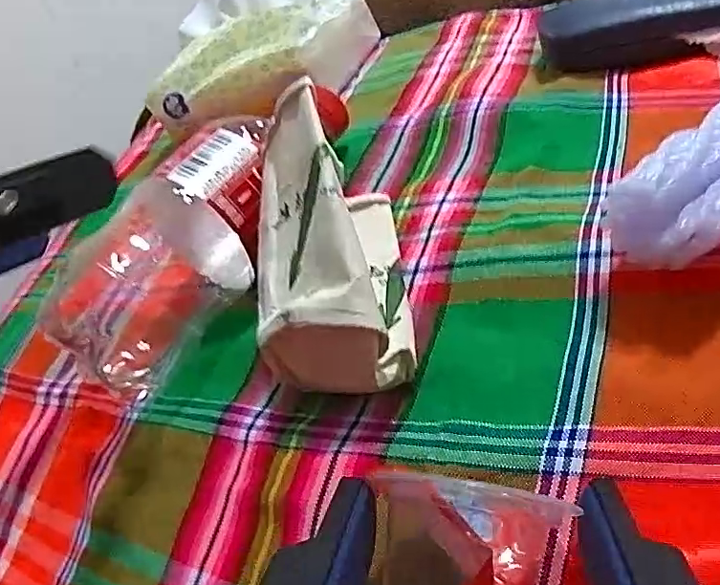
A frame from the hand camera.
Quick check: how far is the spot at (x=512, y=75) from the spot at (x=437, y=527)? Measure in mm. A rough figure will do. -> 232
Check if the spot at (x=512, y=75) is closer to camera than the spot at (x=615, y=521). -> no
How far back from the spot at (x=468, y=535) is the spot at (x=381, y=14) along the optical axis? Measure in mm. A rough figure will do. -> 342
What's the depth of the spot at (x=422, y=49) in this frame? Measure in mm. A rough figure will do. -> 336
